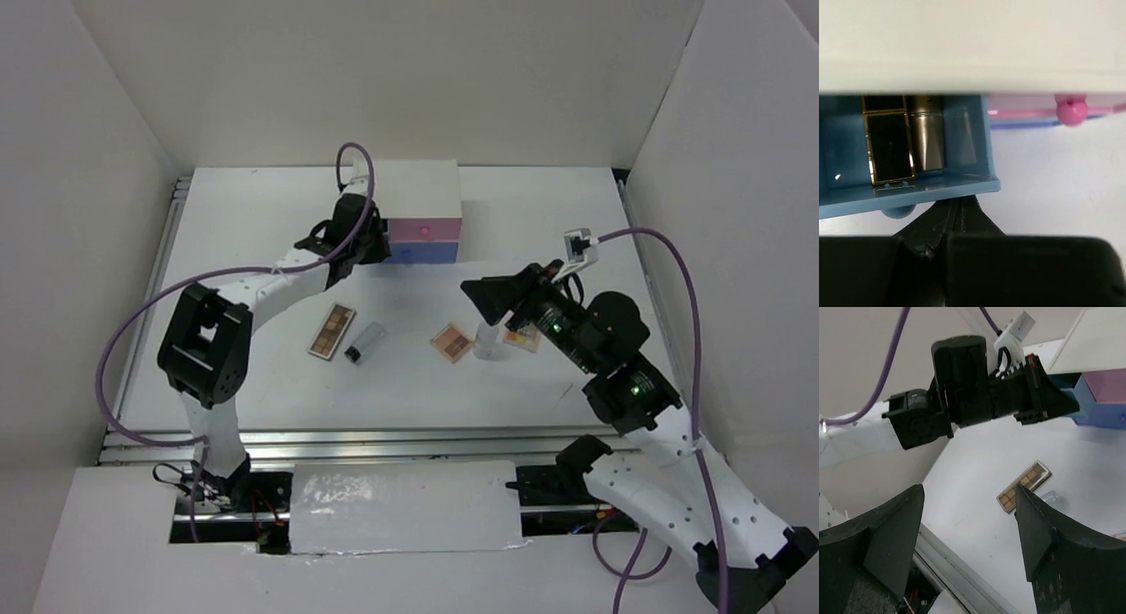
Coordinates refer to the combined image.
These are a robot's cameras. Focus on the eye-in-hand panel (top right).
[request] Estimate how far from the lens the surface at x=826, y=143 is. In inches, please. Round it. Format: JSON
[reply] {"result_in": 5}
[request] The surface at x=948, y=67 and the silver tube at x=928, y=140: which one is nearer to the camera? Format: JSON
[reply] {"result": "surface at x=948, y=67"}
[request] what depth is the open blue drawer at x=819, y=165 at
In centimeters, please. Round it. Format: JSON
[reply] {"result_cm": 13}
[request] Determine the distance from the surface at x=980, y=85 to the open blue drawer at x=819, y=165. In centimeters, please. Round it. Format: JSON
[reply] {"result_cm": 8}
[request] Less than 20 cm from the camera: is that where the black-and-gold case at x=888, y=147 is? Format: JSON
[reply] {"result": true}
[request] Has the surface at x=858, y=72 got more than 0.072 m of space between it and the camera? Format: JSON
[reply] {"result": true}
